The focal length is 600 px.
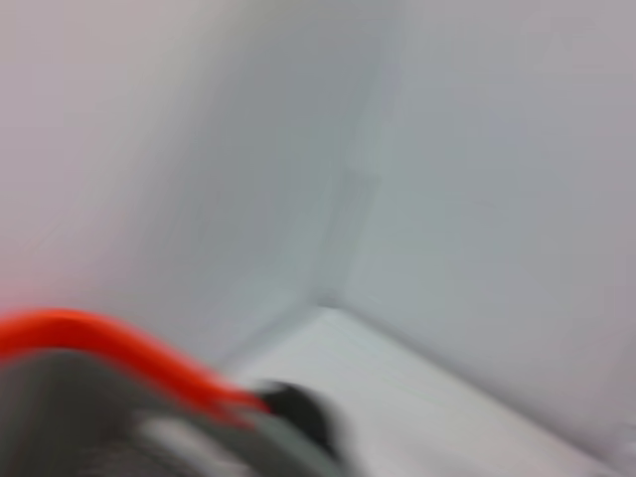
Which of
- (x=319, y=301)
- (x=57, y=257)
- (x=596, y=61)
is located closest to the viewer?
(x=57, y=257)

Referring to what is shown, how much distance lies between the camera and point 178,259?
18.71 inches

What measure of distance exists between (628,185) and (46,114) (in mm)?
591

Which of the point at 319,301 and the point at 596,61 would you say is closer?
the point at 596,61

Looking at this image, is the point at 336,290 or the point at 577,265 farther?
the point at 336,290

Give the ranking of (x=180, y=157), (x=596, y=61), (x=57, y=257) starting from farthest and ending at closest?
(x=596, y=61), (x=180, y=157), (x=57, y=257)

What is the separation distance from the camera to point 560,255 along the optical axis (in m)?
0.712

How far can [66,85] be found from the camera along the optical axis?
0.313 m

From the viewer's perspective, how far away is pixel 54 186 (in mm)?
332

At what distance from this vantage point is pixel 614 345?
71.1 centimetres

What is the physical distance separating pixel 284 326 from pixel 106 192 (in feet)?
1.342

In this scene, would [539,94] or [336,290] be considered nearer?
[539,94]

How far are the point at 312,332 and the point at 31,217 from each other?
1.572ft

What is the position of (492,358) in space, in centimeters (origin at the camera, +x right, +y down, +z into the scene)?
(23.4, 15.0, 78.8)

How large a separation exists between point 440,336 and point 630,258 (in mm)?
248

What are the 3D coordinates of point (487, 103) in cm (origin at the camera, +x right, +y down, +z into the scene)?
(20.2, -15.9, 69.7)

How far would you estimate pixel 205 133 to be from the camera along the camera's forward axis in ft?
1.398

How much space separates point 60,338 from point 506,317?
0.562 meters

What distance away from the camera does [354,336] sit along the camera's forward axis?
79.1cm

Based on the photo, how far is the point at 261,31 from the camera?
435 mm

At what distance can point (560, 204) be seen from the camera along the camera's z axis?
2.282 feet

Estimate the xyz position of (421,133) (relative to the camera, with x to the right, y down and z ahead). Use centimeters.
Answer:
(13.5, -13.3, 73.8)

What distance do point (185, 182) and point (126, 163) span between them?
0.065 meters
